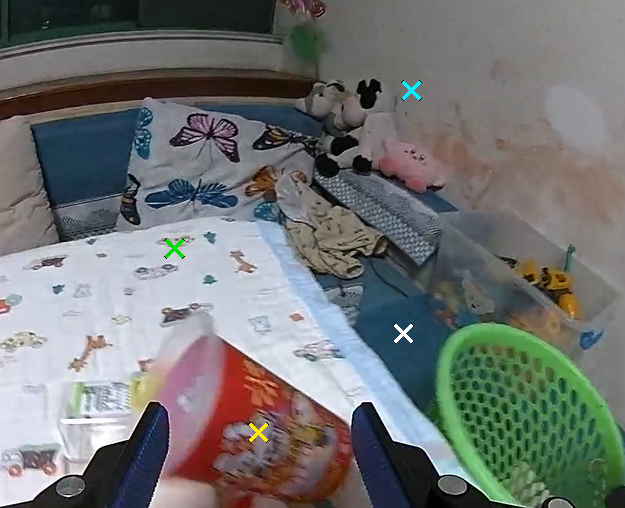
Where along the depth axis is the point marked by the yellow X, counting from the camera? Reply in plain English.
Estimated at 6.5 in.
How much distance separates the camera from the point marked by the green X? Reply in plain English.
Somewhere near 19.1 in.
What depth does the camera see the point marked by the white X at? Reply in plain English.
35.0 in from the camera.
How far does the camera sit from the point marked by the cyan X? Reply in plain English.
Approximately 49.6 in.
